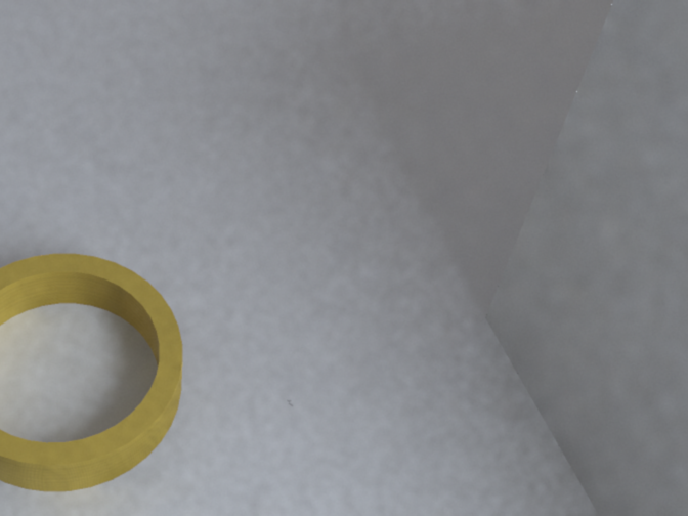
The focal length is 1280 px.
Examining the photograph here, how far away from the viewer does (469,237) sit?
58.0cm

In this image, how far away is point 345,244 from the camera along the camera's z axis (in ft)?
1.868

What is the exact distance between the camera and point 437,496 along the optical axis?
505 mm

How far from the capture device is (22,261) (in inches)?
20.28

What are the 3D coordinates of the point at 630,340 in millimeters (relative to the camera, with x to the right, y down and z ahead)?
(101, 29, 449)

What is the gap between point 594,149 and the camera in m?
0.436

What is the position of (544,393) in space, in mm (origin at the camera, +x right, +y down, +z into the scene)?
(82, 56, 524)

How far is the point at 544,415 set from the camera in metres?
0.529

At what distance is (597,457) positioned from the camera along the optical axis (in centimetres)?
49.6

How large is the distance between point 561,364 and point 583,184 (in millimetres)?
87

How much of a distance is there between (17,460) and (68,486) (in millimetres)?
26

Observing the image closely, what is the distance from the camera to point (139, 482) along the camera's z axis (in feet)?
1.618

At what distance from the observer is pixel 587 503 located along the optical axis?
1.677 feet

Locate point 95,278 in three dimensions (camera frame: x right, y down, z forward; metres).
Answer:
(-0.100, 0.008, 0.517)
